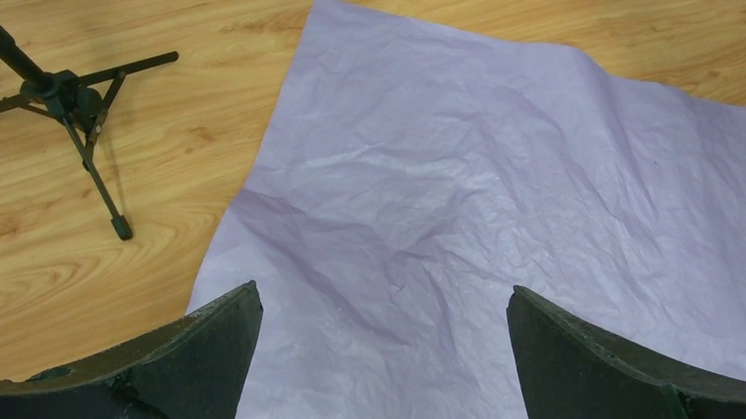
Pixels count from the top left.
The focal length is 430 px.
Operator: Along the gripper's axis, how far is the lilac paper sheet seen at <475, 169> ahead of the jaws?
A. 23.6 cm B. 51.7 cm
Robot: A.
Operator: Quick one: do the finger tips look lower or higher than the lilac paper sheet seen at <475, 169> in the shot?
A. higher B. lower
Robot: B.
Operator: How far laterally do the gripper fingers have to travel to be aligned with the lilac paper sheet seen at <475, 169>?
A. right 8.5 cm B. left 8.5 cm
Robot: A.
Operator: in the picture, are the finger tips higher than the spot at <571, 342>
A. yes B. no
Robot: A.
